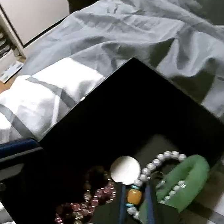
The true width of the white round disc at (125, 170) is 1 in.
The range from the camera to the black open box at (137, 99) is 8 in.
